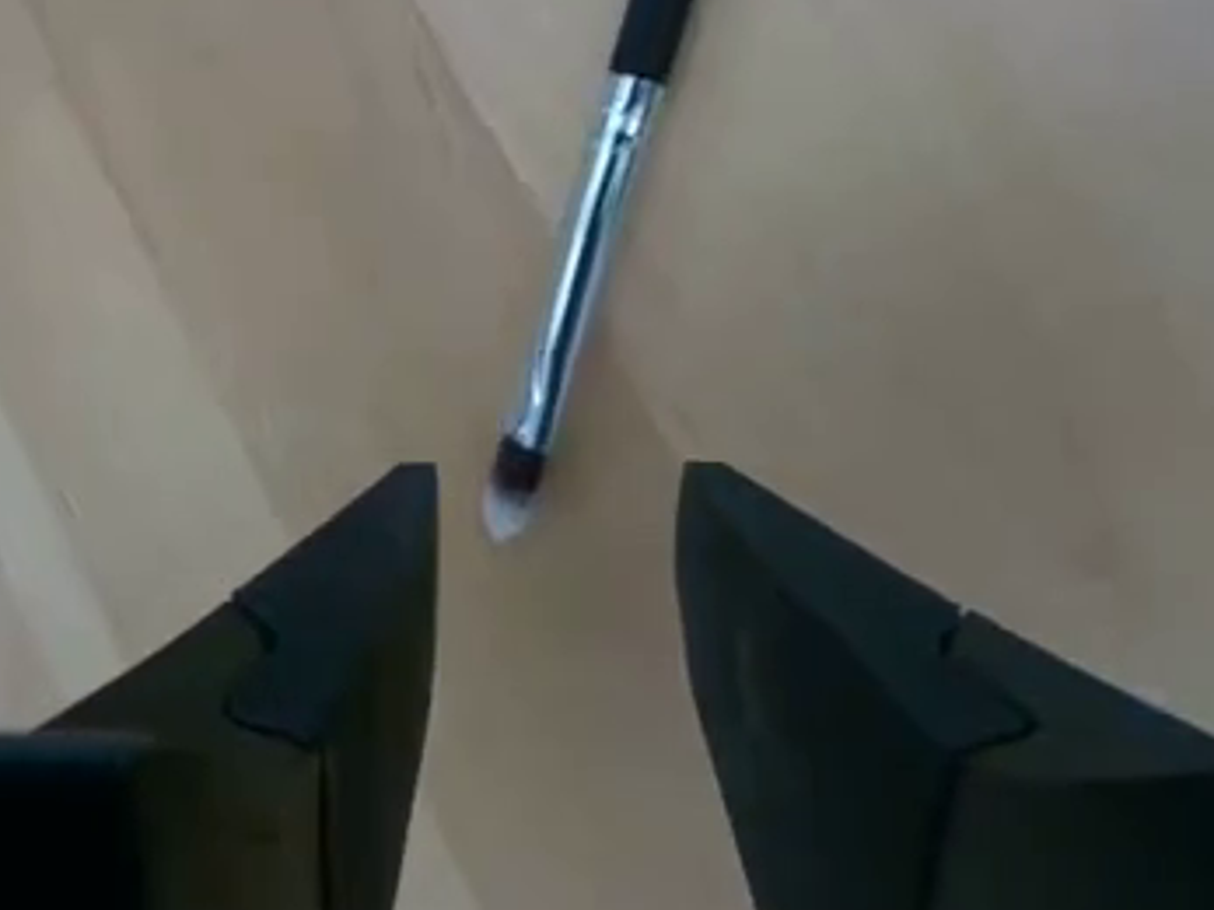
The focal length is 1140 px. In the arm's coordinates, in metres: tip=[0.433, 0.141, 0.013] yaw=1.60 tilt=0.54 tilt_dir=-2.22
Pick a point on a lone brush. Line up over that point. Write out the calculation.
Lone brush: at (631, 75)
Spot straight below the gripper: (633, 480)
Error right in the image ≈ 0.000 m
Error up in the image ≈ 0.045 m
Image right, in the arm's axes = (cos(yaw), sin(yaw)) = (cos(1.60), sin(1.60)) = (-0.029, 1.000)
Image up, in the arm's axes = (-sin(yaw), cos(yaw)) = (-1.000, -0.029)
Move = error right × image right + error up × image up = 0.000 × (-0.029, 1.000) + 0.045 × (-1.000, -0.029) = (-0.045, -0.001) m
New position = tip + move = (0.433, 0.141) + (-0.045, -0.001) = (0.388, 0.140) m
Distance to move = √((-0.045)² + (-0.001)²) = 0.045 m
Lined up already (within 0.02 m)? 0.045 ≥ 0.02, so no
